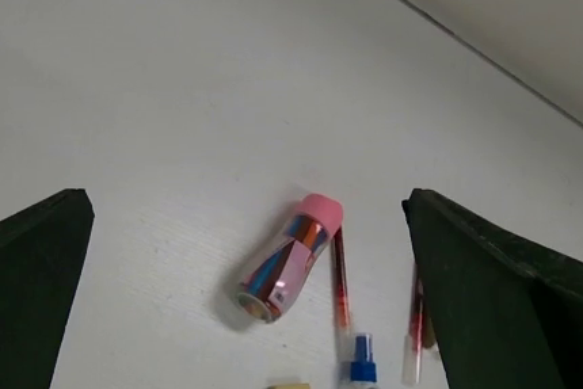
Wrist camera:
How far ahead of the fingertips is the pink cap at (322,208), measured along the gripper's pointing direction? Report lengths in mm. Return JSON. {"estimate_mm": 177}
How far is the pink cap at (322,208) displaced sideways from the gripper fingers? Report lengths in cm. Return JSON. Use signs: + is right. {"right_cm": 5}
